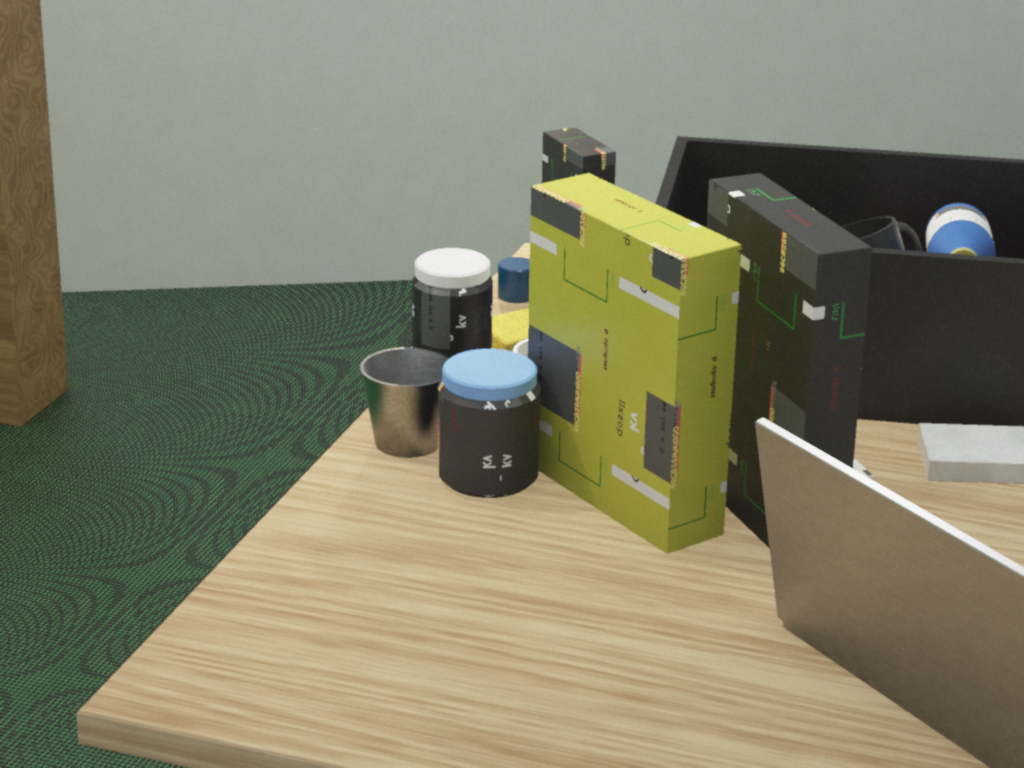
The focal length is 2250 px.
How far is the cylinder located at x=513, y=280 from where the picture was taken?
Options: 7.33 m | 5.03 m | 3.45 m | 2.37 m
2.37 m
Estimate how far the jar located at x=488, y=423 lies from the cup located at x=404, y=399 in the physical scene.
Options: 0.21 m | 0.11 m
0.11 m
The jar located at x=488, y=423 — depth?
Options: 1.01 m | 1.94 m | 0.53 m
1.94 m
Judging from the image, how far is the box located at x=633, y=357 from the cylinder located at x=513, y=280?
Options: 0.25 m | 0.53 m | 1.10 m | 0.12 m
0.53 m
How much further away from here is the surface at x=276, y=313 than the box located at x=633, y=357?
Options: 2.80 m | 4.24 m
2.80 m
